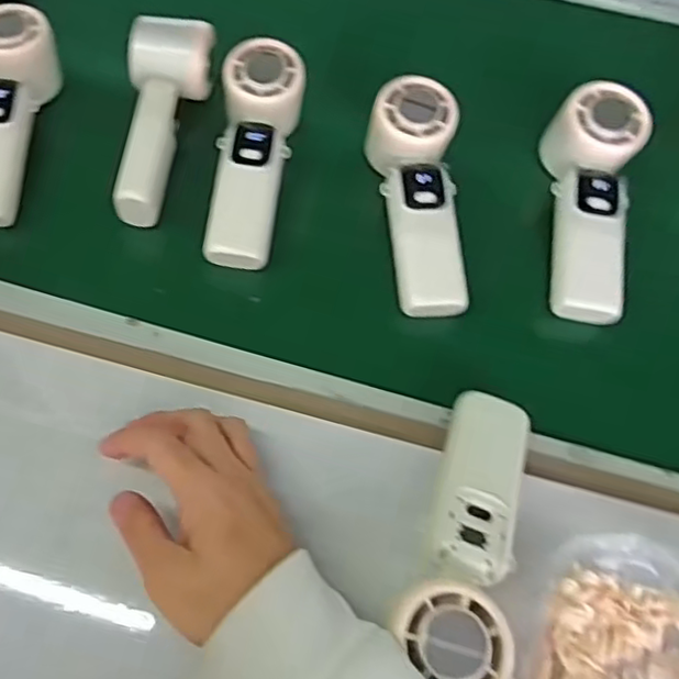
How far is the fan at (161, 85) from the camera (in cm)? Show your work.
Edges: (173, 18), (153, 227)
Real size ≈ 15.3 cm
Size in the image = √((173 - 153)² + (227 - 18)²) = 210 px
Focal length ≈ 680 px
Depth = focal length · real size / size in the image = 680 · 15.3 / 210 = 49.5 cm
